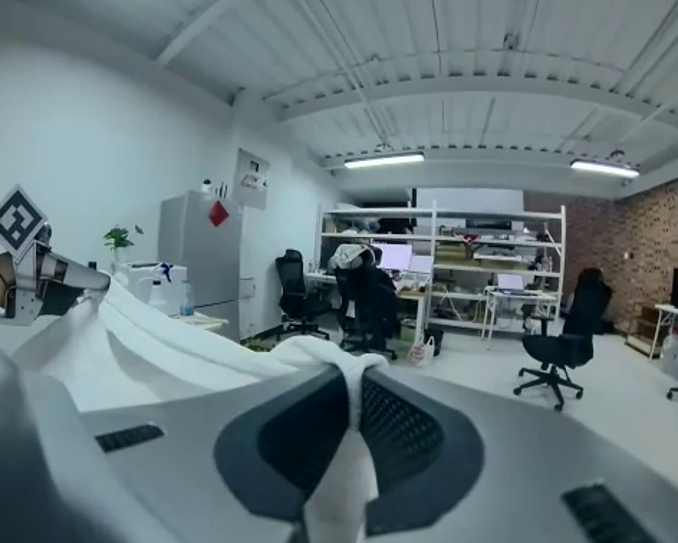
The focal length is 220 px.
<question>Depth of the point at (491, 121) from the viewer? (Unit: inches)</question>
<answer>The depth is 75.7 inches.</answer>
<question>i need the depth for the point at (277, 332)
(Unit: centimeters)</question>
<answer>Maybe 271.8 centimeters.</answer>
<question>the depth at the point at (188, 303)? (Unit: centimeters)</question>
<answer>The point at (188, 303) sits about 84.3 centimeters away.</answer>
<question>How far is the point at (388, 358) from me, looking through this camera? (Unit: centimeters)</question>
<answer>The camera is 215.0 centimeters from the point at (388, 358).</answer>
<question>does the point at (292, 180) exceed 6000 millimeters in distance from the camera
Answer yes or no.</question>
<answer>no</answer>
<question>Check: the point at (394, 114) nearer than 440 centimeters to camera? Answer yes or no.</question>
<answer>yes</answer>
